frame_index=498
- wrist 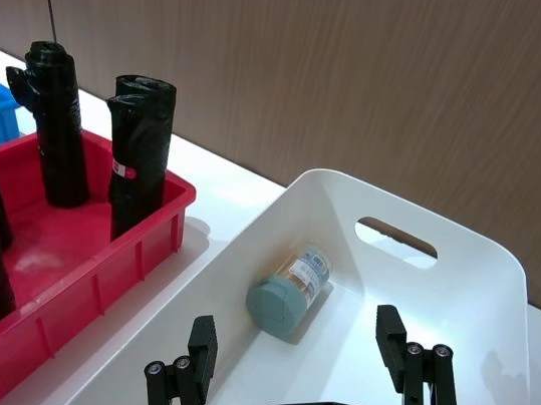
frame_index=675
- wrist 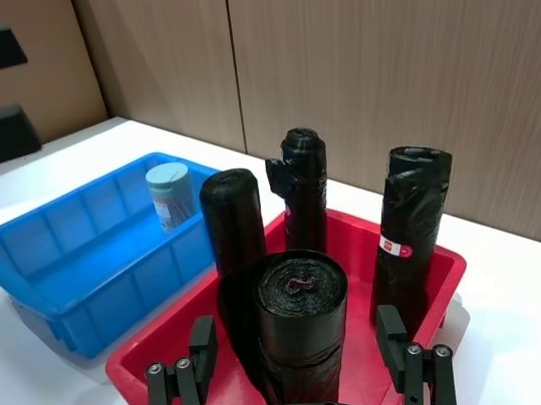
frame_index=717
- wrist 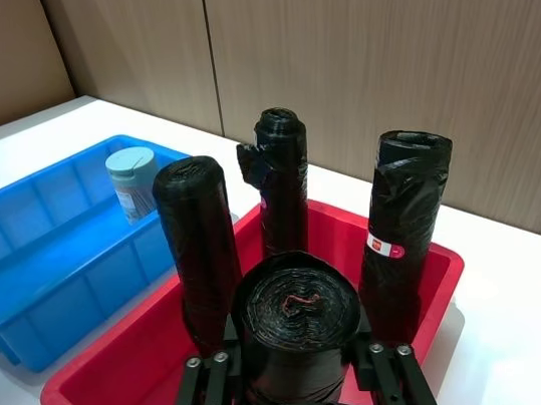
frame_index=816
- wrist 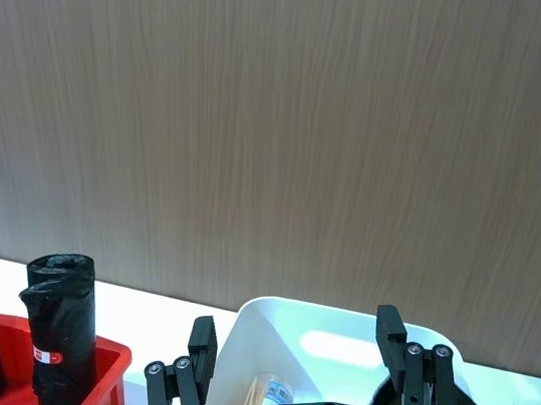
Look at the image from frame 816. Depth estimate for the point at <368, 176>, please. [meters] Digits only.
0.410
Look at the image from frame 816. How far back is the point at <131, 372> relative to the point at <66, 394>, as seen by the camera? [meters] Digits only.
0.102
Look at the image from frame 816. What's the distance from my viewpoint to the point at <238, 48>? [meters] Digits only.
0.392
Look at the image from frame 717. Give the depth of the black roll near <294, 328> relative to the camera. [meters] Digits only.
0.134
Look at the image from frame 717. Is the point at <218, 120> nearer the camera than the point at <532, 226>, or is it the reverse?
point at <532, 226>
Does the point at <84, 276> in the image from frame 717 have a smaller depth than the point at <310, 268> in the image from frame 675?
No.
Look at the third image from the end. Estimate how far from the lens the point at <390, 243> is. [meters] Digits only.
0.308
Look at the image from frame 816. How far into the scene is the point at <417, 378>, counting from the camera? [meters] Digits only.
0.124
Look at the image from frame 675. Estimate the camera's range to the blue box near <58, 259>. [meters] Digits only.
0.474
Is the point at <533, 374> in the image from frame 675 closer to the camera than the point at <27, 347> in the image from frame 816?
Yes.
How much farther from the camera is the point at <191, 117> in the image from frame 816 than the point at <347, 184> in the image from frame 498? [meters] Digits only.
0.080
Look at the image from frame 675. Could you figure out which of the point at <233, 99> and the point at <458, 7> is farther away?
point at <233, 99>
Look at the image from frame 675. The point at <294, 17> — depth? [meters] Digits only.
0.501
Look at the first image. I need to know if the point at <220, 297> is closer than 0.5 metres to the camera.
Yes.
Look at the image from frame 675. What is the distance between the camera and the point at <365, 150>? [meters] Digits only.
0.530
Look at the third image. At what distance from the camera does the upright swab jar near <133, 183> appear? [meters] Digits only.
0.408
